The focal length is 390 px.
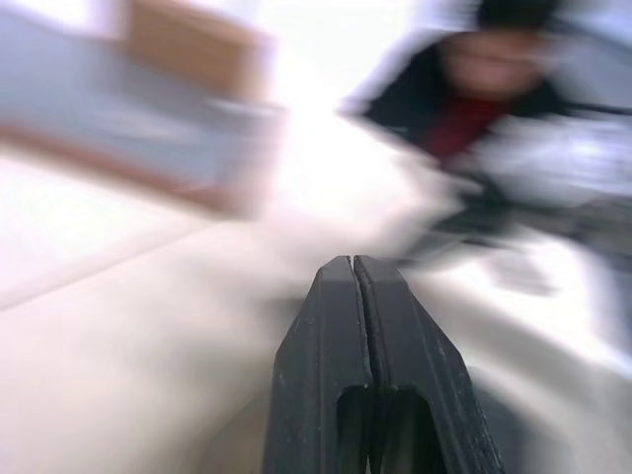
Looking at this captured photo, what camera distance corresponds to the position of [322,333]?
6.6cm

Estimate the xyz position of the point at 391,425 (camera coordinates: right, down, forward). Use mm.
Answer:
(12, 29, 61)

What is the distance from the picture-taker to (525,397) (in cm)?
29.7

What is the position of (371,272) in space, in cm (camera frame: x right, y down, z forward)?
(1.2, 0.7, 8.1)

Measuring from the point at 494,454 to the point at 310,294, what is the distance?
39mm

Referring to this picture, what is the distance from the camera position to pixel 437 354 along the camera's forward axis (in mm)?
64

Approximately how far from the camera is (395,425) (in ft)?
0.200

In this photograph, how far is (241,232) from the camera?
12.67 inches

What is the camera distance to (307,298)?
76 millimetres

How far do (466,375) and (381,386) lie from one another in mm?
15

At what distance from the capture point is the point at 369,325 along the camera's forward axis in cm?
6.8

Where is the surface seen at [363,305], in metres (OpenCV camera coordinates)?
(0.009, 0.012, 0.073)

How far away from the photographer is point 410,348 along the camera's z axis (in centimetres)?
6.4

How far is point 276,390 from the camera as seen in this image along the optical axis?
0.195 ft
